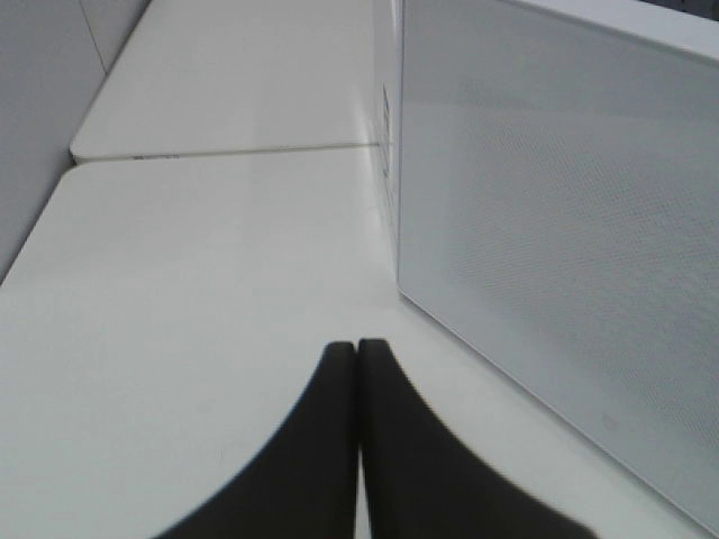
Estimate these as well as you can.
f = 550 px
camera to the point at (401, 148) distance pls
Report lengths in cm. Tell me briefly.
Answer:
36 cm.
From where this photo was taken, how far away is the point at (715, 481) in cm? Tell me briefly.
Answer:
Estimated at 28 cm.
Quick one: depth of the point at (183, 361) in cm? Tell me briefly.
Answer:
Around 41 cm.
